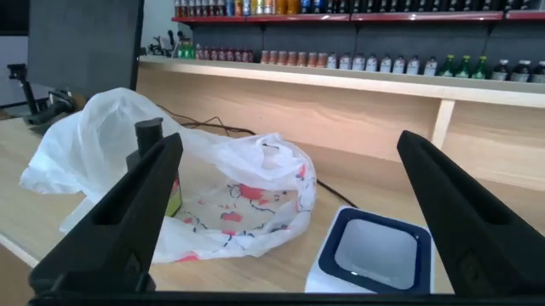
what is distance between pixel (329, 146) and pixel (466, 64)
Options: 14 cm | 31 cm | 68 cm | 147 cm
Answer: 147 cm
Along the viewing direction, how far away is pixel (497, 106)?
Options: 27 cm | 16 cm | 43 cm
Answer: 43 cm
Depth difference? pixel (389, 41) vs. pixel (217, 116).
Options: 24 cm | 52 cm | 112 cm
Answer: 112 cm
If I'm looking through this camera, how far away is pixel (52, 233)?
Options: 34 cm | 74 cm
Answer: 34 cm
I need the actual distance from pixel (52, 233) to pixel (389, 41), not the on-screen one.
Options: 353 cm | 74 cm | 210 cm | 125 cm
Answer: 210 cm
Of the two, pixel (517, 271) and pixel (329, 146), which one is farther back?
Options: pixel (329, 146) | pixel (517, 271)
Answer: pixel (329, 146)
